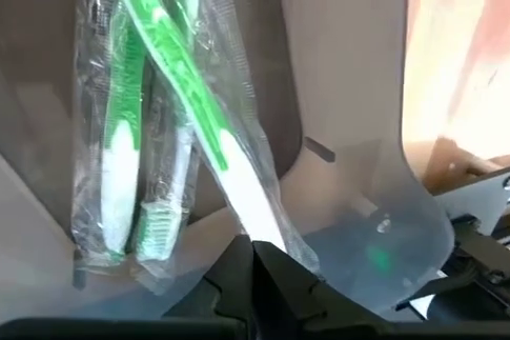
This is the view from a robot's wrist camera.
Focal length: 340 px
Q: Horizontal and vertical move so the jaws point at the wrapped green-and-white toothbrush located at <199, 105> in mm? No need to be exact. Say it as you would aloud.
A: eighteen millimetres to the left and forty-one millimetres up
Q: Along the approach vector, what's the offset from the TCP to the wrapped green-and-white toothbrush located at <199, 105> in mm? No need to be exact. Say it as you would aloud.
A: thirty-one millimetres
